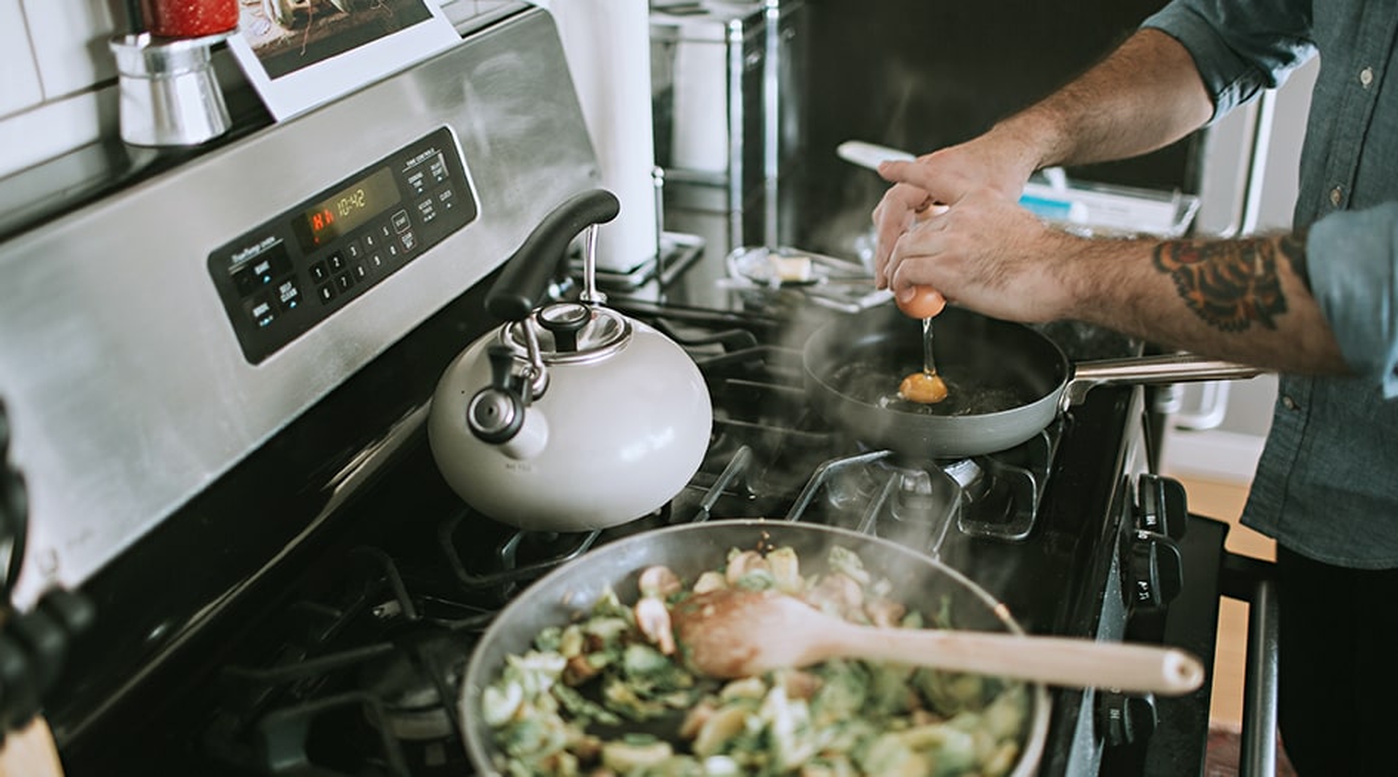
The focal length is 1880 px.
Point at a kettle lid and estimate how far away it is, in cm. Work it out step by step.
Location: (571, 332)
Endpoints: (505, 333), (630, 332)
Size in the image = sqrt((630 - 505)^2 + (333 - 332)^2) = 125 px
Physical size ≈ 8.9 cm
Distance from the camera = focal length * physical size / size in the image = 1880 * 8.9 / 125 = 133.9 cm
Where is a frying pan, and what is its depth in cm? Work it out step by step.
Location: (975, 376)
Endpoints: (806, 381), (1259, 372)
Size in the image = sqrt((1259 - 806)^2 + (381 - 372)^2) = 453 px
Physical size ≈ 37.7 cm
Distance from the camera = focal length * physical size / size in the image = 1880 * 37.7 / 453 = 156.5 cm
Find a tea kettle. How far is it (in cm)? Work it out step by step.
Location: (567, 397)
Endpoints: (558, 207), (576, 530)
Size in the image = sqrt((576 - 558)^2 + (530 - 207)^2) = 324 px
Physical size ≈ 22.3 cm
Distance from the camera = focal length * physical size / size in the image = 1880 * 22.3 / 324 = 129.4 cm
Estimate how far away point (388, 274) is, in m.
1.428
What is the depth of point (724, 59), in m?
1.981
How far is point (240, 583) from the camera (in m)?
1.292
